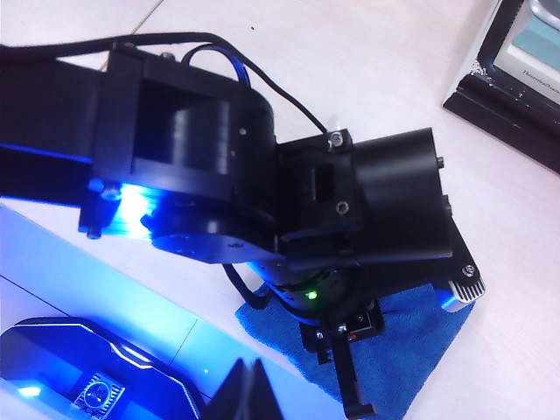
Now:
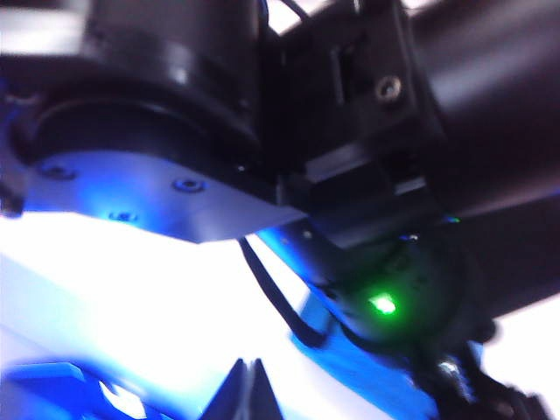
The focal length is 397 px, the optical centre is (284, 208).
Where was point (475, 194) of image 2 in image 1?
moved
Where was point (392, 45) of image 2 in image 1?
moved
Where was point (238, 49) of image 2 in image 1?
moved
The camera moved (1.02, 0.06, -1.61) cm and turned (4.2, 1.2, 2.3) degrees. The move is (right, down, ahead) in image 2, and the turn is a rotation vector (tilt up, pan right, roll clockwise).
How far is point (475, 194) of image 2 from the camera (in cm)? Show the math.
Match in image 1: it moved, so can't triangulate
Depth by eye ≈ 9.9 cm
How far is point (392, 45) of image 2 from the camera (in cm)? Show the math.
Match in image 1: it moved, so can't triangulate
Depth by eye ≈ 8.4 cm
